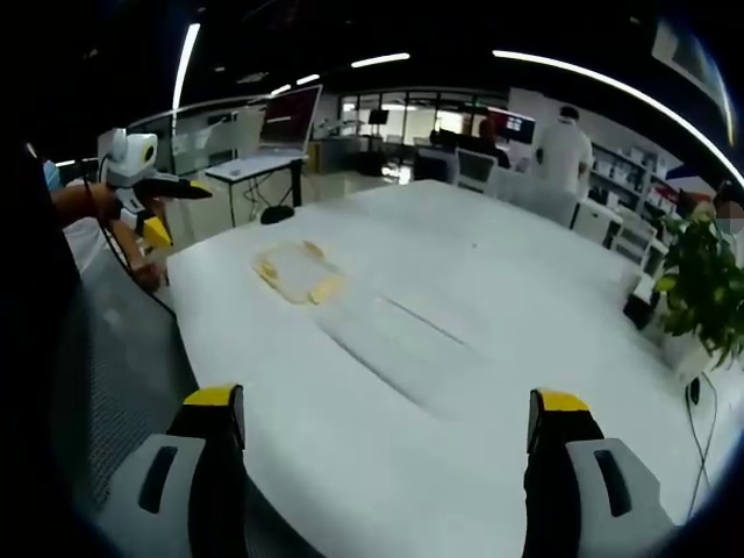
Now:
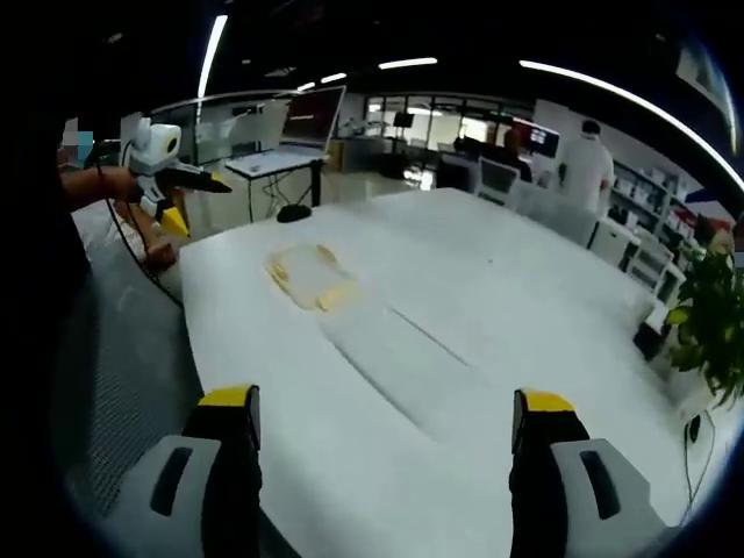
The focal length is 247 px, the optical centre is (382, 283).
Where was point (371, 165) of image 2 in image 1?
[348, 164]
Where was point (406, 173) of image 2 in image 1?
[384, 170]
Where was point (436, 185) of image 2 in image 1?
[414, 179]
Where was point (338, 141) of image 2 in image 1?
[314, 143]
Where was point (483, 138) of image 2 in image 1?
[458, 130]
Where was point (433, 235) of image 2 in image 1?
[416, 225]
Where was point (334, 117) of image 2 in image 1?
[311, 118]
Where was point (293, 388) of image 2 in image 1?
[292, 383]
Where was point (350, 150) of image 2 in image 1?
[326, 151]
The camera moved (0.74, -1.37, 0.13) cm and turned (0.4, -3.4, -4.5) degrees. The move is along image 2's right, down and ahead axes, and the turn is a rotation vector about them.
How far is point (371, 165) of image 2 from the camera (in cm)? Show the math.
In image 1: (348, 164)
Lens distortion: too large to triangulate
Depth by eye ≈ 490.5 cm
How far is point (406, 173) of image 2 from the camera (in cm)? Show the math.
In image 1: (384, 170)
Lens distortion: too large to triangulate
Depth by eye ≈ 477.1 cm
